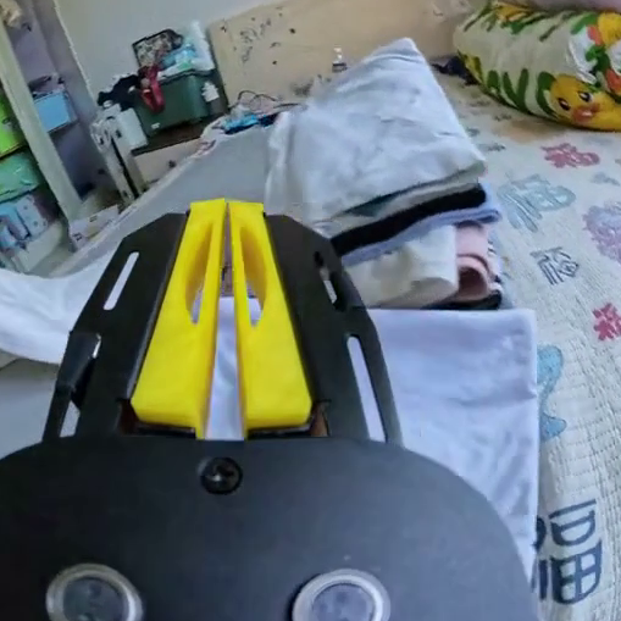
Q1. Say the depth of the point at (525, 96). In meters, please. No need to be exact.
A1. 1.1

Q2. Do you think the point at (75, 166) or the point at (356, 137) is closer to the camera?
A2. point at (356, 137)

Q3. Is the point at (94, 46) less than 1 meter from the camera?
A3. Nope.

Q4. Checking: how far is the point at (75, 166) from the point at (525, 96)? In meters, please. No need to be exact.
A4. 3.8

